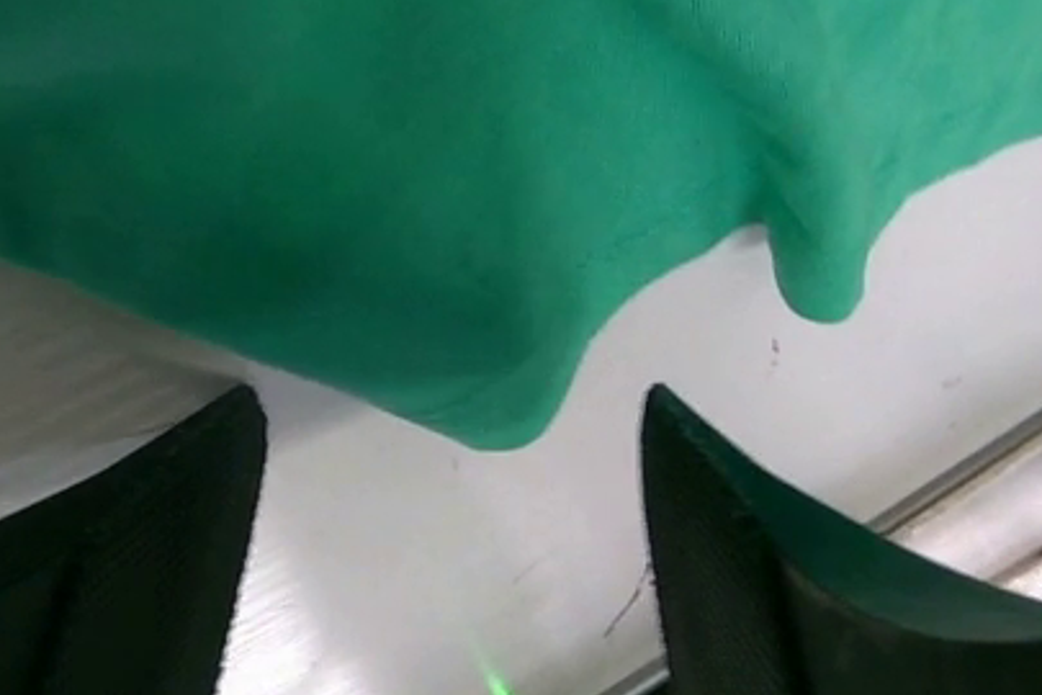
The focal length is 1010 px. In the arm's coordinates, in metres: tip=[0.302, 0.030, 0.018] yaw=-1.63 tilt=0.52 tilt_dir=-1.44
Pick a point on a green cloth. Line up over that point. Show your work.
Green cloth: at (348, 14)
Going straight down, the gripper lands at: (426, 376)
Error right in the picture ≈ -0.006 m
Error up in the picture ≈ 0.062 m
Picture right, in the arm's axes = (cos(yaw), sin(yaw)) = (cos(-1.63), sin(-1.63)) = (-0.059, -0.998)
Picture up, in the arm's axes = (-sin(yaw), cos(yaw)) = (0.998, -0.059)
Move = error right · picture right + error up · picture up = -0.006 · (-0.059, -0.998) + 0.062 · (0.998, -0.059) = (0.062, 0.002) m
Goal = tip + move = (0.302, 0.030) + (0.062, 0.002) = (0.364, 0.032) m
Length of the move = √(0.062² + 0.002²) = 0.062 m
Lined up before the move (within 0.02 m)? 0.062 ≥ 0.02, so no
